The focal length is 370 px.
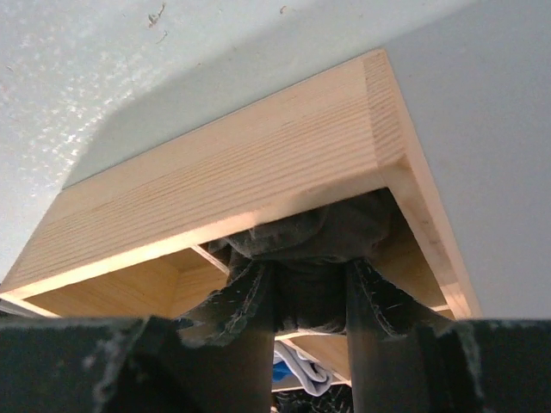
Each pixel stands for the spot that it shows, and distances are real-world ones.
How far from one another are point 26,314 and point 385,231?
28.8cm

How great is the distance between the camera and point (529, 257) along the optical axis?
186 mm

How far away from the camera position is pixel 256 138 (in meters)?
0.117

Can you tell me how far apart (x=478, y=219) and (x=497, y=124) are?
0.058 m

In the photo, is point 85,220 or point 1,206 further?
point 1,206

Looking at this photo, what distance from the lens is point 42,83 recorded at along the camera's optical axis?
0.442 ft

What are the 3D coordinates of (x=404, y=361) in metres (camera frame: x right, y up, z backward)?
(0.017, -0.020, -0.046)

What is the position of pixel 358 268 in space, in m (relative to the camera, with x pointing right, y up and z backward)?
(0.025, -0.019, -0.108)

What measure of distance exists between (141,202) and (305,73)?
0.071 m

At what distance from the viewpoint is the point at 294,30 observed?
0.108 metres

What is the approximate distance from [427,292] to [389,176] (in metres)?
0.072

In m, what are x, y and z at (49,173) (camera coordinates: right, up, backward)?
(-0.098, 0.015, -0.172)

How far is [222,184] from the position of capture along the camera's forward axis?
0.370 ft

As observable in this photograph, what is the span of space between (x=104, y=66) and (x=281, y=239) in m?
0.081

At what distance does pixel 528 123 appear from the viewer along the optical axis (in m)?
0.122

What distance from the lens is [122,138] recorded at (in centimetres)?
15.1

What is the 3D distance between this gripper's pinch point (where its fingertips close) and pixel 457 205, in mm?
70

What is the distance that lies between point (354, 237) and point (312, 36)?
2.46 inches

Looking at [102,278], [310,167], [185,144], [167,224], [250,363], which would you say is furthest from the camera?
[102,278]

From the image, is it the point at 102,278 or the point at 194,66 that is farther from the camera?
the point at 102,278

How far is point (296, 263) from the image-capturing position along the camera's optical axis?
12.1cm

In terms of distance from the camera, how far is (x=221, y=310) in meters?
0.081

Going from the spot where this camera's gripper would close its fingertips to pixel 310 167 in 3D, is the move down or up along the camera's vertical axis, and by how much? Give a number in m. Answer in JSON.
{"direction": "up", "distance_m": 0.028}

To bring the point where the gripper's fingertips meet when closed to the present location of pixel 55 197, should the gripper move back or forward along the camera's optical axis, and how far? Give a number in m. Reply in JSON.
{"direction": "forward", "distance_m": 0.032}

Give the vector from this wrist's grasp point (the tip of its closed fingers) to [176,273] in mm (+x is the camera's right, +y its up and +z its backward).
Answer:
(-71, -20, -70)

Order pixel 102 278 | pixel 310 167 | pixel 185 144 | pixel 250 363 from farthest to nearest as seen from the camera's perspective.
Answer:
pixel 102 278, pixel 185 144, pixel 310 167, pixel 250 363

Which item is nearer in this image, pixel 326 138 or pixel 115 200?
pixel 326 138
